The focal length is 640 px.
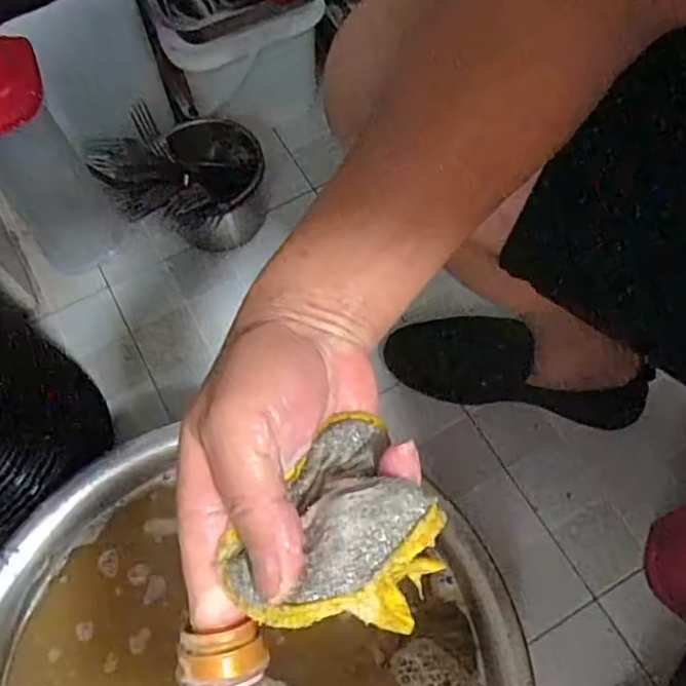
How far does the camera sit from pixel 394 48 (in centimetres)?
88.3

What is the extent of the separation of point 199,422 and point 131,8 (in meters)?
0.598

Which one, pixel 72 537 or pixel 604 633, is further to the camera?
pixel 604 633

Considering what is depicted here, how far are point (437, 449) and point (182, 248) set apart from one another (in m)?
0.412

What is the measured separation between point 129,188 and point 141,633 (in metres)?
0.456

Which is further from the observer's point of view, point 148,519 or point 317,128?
point 317,128

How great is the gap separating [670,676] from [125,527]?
1.740ft

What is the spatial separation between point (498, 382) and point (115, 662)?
0.472m

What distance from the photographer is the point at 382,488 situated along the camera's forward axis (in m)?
0.239

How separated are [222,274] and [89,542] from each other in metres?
0.389

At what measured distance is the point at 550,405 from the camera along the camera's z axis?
0.722 m

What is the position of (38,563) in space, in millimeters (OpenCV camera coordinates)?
(-266, 192, 563)

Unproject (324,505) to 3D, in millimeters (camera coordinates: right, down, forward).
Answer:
(-7, 61, 241)

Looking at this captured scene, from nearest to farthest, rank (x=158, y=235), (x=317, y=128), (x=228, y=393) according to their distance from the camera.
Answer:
(x=228, y=393) → (x=158, y=235) → (x=317, y=128)

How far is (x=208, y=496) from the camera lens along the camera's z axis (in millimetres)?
255

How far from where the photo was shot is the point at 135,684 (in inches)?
21.37

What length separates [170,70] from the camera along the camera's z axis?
786mm

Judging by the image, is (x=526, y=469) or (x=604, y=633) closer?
(x=604, y=633)

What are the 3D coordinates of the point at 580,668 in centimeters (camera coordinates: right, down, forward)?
(23.1, 31.6, 62.7)

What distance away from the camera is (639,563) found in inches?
26.01

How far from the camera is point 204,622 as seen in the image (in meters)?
0.255

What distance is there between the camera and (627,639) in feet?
2.079

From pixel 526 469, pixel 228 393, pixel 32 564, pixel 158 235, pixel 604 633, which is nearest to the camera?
pixel 228 393
